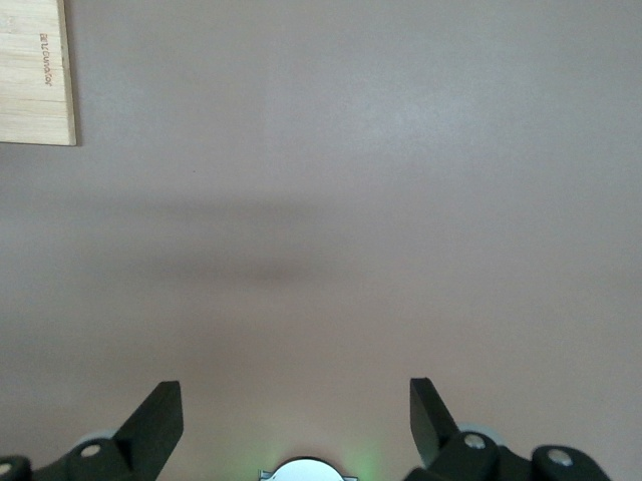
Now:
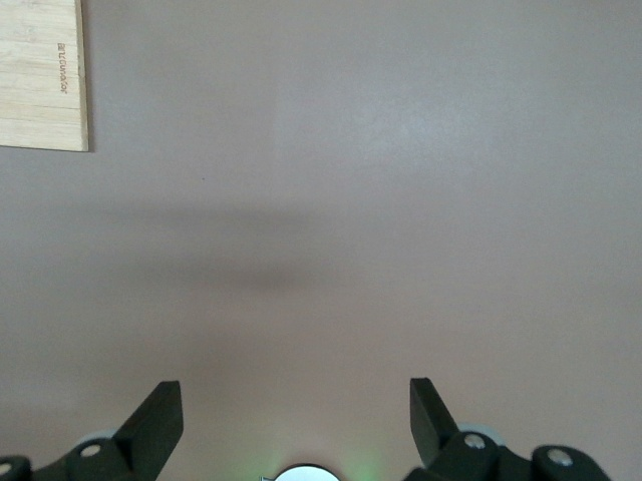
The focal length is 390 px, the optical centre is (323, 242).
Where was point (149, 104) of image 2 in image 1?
[137, 96]
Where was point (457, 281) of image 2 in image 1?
[455, 271]
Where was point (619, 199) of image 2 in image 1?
[620, 185]
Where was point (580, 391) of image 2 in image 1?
[581, 380]
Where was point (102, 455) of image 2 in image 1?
on the gripper
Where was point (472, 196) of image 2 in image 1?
[470, 184]
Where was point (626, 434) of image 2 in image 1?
[628, 422]
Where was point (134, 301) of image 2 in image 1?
[128, 297]
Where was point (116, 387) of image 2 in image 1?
[113, 384]
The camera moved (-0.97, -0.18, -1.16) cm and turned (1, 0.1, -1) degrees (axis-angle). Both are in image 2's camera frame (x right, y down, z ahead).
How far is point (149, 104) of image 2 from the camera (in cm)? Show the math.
Match in image 1: (137, 96)
Lens distortion: small
With the camera's turn undone = (137, 96) rotated by (-1, -0.1, 1) degrees = (140, 100)
Parallax in x = 140 - 149 = -9 px, too small to triangulate
Depth by eye ≈ 59.7 cm
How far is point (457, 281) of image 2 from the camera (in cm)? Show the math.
Match in image 1: (455, 271)
Lens distortion: small
With the camera's turn undone = (455, 271) rotated by (-1, -0.1, 1) degrees = (454, 280)
Parallax in x = 454 - 457 = -3 px, too small to triangulate
Depth by eye ≈ 63.8 cm
